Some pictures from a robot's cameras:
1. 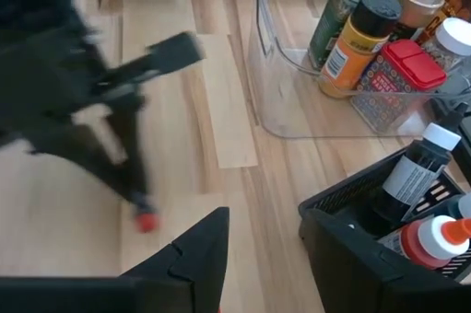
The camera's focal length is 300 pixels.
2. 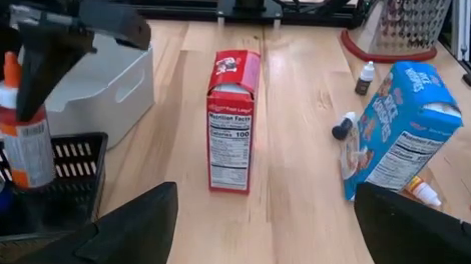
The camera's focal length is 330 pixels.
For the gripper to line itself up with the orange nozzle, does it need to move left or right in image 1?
Right

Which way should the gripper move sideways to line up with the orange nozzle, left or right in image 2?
Left

